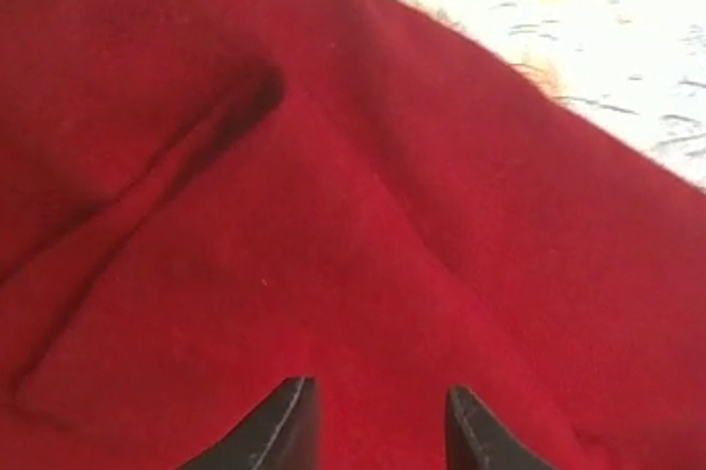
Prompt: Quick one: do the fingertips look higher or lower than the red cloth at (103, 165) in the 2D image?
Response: lower

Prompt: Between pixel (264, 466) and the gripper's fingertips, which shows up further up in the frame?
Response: the gripper's fingertips

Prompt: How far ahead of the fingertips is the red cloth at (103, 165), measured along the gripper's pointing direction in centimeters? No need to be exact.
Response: 4cm

